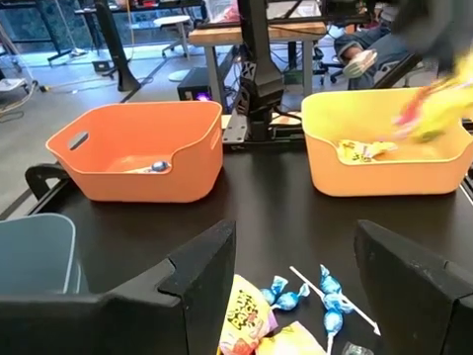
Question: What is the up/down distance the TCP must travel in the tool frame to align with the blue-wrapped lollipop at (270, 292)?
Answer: Down 0.202 m.

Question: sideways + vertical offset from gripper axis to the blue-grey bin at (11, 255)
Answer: Left 0.315 m, down 0.156 m.

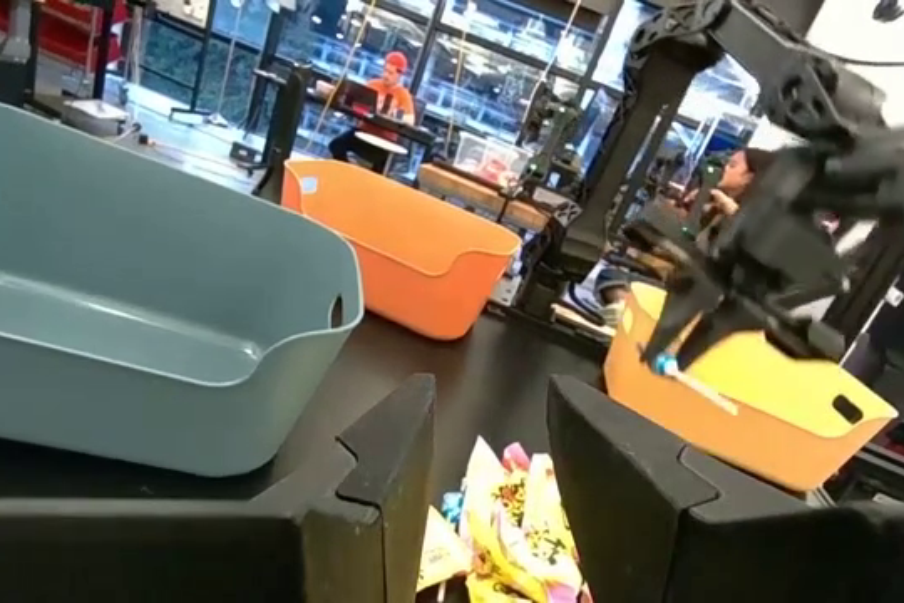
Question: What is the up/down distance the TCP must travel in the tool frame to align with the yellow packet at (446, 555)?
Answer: Down 0.178 m.

